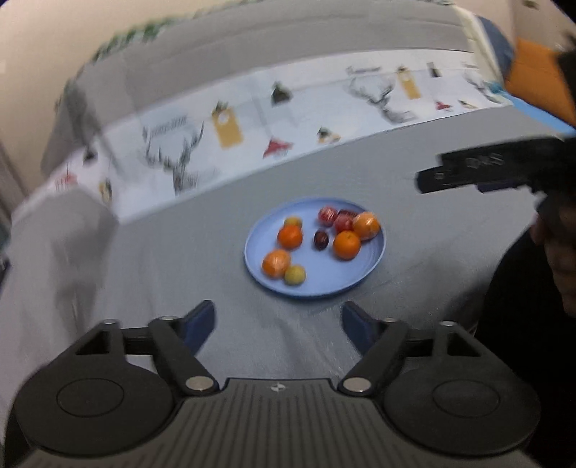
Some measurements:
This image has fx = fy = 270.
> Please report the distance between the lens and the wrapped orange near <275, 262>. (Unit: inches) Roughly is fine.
About 14 in
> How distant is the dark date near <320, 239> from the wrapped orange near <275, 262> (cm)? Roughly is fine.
About 8 cm
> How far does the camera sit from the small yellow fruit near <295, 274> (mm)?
About 338 mm
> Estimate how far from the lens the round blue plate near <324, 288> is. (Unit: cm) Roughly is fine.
About 33 cm
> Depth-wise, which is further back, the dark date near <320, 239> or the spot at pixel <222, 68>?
The spot at pixel <222, 68>
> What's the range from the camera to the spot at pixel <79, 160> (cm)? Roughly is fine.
About 58 cm
